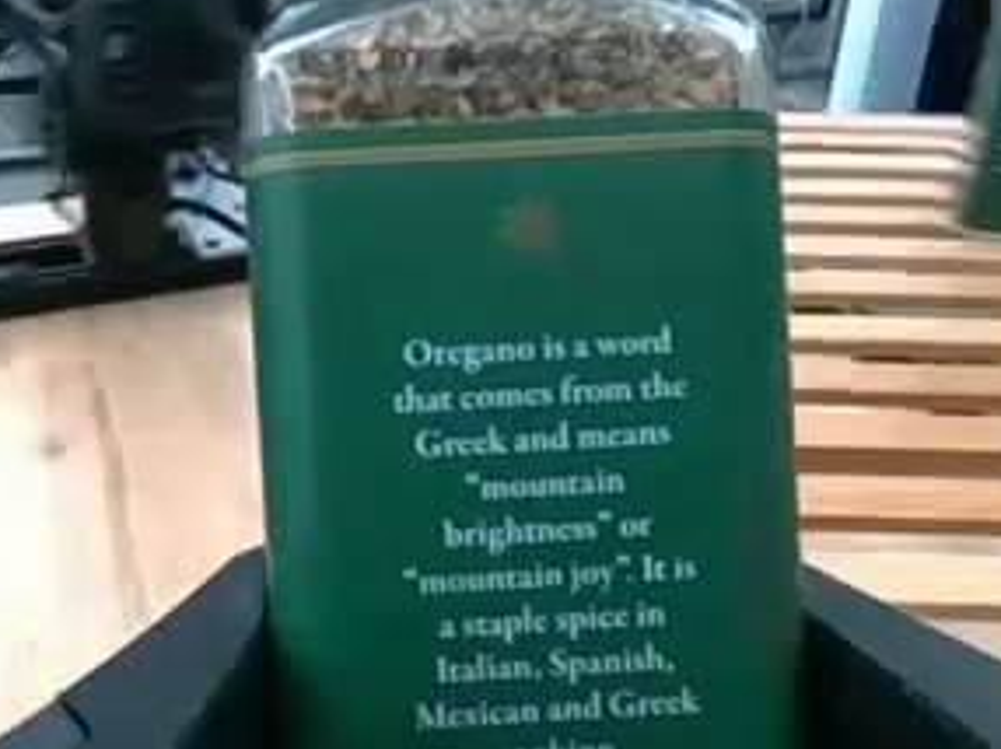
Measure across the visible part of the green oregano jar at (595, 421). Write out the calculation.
Actual size ≈ 4.1 cm
Endpoints: (260, 439), (788, 412)
Size in pixels = √((788 − 260)² + (439 − 412)²) = 529 px
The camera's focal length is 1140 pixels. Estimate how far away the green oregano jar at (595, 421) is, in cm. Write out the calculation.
Depth = focal length × actual size ÷ size in pixels = 1140 × 4.1 ÷ 529 = 8.8 cm
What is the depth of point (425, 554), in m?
0.09
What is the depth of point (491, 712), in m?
0.09
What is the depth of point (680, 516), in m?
0.09
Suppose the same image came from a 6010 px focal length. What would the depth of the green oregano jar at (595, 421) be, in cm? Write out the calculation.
Depth = focal length × actual size ÷ size in pixels = 6010 × 4.1 ÷ 529 = 46.6 cm
